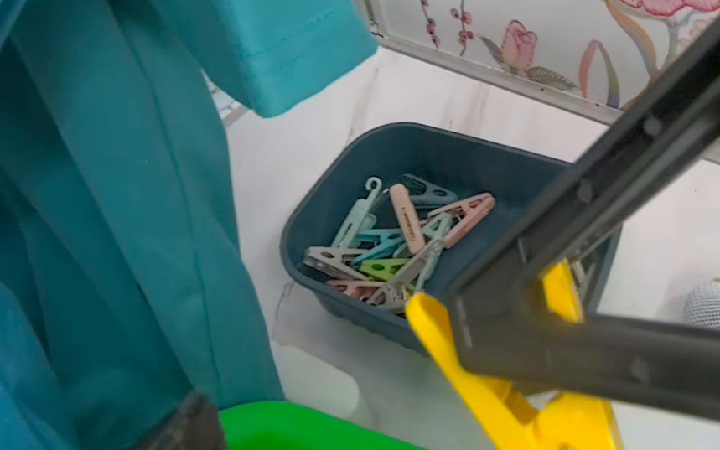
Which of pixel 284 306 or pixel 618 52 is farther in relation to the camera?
pixel 618 52

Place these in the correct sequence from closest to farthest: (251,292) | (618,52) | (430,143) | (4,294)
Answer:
1. (4,294)
2. (251,292)
3. (430,143)
4. (618,52)

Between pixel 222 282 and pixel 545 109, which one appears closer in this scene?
pixel 222 282

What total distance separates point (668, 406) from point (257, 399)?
0.300 metres

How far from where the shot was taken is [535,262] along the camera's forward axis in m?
0.088

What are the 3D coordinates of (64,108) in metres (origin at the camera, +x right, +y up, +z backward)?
(-0.106, 0.044, -0.240)

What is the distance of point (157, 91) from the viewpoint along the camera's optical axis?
262mm

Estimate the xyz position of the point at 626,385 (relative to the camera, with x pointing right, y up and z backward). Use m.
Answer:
(0.038, -0.022, -0.079)

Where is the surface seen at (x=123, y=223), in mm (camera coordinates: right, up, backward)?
(-96, 4, -277)

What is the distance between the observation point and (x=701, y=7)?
0.442 metres

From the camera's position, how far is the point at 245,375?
0.345 m

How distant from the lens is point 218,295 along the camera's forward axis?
317 millimetres

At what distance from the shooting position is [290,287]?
20.38 inches

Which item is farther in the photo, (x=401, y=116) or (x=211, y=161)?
(x=401, y=116)

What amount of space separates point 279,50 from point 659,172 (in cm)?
12.9

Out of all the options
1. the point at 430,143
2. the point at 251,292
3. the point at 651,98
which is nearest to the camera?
the point at 651,98

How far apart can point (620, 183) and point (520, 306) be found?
0.97 inches

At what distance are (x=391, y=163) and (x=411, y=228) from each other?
0.073 m

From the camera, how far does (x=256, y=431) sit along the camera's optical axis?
336 millimetres

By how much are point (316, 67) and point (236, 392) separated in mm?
210

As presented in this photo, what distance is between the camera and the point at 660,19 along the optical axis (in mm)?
479

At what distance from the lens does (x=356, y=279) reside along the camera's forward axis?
48.0cm

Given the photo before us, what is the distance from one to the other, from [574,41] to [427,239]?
0.921ft
